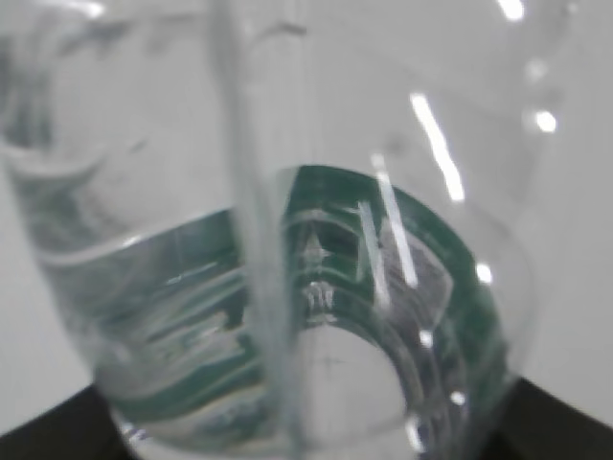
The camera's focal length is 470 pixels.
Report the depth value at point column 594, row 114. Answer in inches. About 10.8 inches.
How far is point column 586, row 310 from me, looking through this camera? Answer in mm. Roughly 248 millimeters from the viewpoint.
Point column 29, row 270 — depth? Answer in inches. It's about 10.8 inches away.
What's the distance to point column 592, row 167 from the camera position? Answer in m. 0.266 meters or so.
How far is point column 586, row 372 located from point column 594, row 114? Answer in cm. Roughly 14.4 centimeters in a straight line.
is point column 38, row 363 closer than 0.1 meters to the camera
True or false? false
